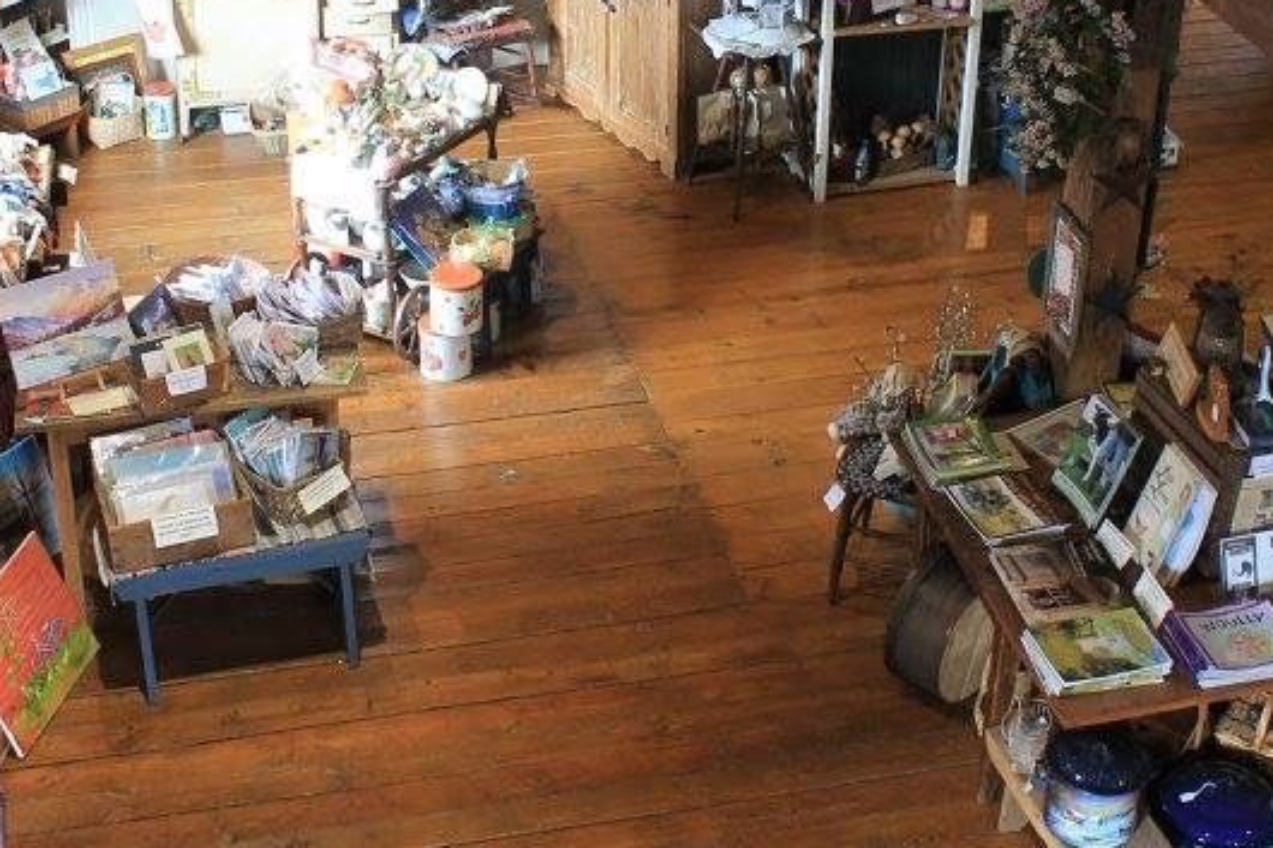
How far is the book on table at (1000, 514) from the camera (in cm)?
625.8
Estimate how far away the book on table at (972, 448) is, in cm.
655.5
